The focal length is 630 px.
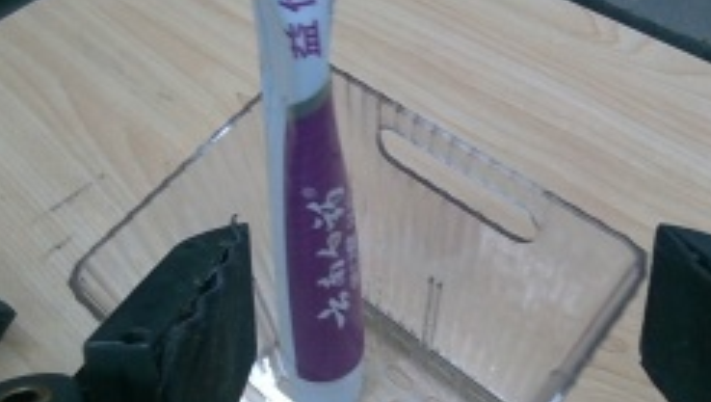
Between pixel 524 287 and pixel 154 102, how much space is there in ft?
0.787

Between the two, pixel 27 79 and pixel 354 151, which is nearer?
pixel 354 151

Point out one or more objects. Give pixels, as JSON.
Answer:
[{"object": "clear ribbed plastic bin", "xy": [539, 299]}]

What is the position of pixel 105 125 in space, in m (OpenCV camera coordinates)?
(-0.129, -0.039, 0.335)

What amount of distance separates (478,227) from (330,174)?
4.5 cm

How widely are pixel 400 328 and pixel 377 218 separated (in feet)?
0.210

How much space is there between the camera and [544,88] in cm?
33.6

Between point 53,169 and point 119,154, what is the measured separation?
0.032 metres

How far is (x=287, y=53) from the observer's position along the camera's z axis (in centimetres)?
13.9

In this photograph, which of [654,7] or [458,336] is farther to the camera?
[654,7]

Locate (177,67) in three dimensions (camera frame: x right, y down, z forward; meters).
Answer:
(-0.098, -0.074, 0.360)

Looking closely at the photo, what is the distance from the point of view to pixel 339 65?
0.355 m

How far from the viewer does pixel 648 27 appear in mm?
1274

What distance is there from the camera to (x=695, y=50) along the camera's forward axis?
1235 millimetres

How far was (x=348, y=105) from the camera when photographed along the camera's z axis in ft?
0.599

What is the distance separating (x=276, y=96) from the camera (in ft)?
0.488

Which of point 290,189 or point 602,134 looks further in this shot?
point 602,134

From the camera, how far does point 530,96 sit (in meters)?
0.333
